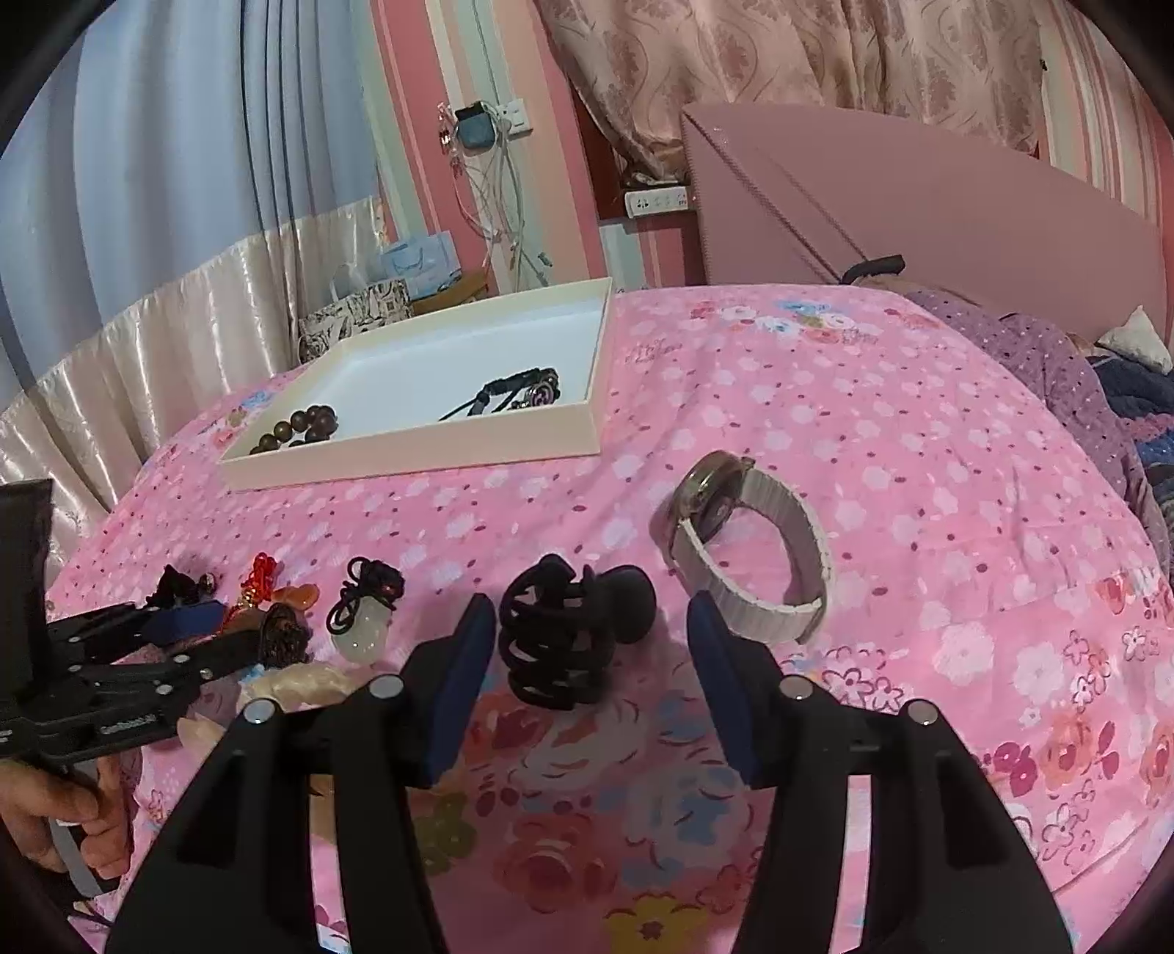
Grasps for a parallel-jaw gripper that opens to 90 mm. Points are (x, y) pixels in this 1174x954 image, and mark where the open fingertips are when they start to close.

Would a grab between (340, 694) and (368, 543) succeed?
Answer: Yes

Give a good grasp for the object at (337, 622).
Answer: [[341, 666], [386, 558]]

